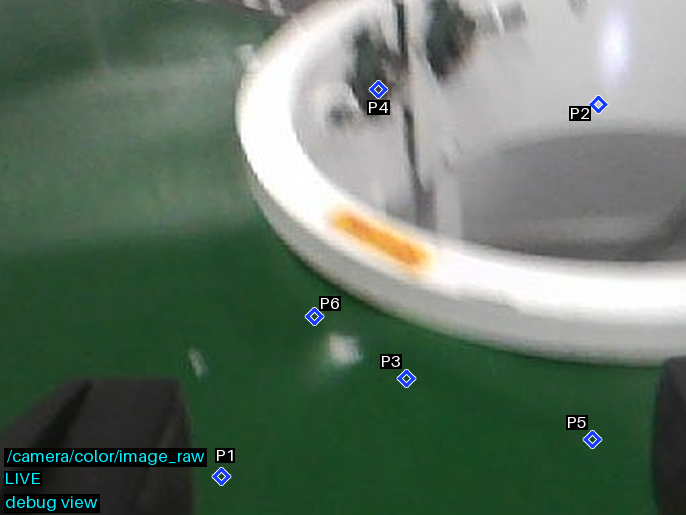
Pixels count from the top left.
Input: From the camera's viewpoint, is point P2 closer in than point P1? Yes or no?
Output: no
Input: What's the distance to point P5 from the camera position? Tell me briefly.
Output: 0.53 m, roughly.
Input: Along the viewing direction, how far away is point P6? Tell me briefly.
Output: Close to 0.63 m.
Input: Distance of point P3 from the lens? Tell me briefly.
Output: I'd say 0.58 m.
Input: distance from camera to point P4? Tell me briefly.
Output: Roughly 0.91 m from the viewpoint.
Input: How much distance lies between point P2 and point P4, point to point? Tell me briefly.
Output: Estimated: 0.30 m.
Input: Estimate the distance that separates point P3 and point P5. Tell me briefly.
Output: It comes to 0.11 m.
